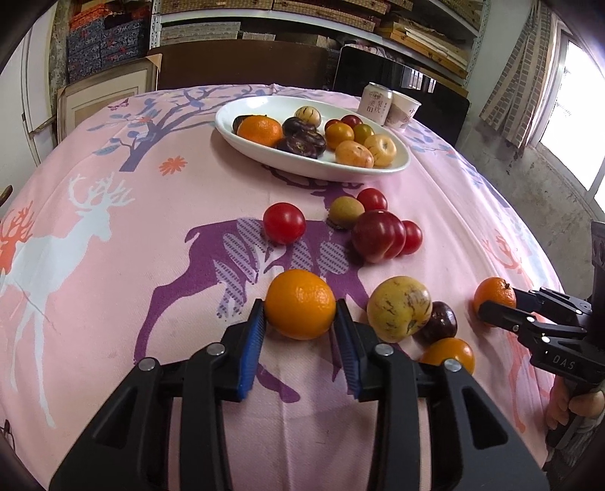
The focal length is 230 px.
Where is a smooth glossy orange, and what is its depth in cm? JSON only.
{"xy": [300, 304], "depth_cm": 10.5}
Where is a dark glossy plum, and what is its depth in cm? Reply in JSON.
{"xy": [440, 320], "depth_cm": 12.5}
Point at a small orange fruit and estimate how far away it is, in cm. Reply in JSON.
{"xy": [449, 353], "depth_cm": 10.3}
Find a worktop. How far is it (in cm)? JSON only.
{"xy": [113, 264], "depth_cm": 12.8}
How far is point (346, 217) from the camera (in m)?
0.178
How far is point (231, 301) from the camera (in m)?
0.135
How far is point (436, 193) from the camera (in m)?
0.281
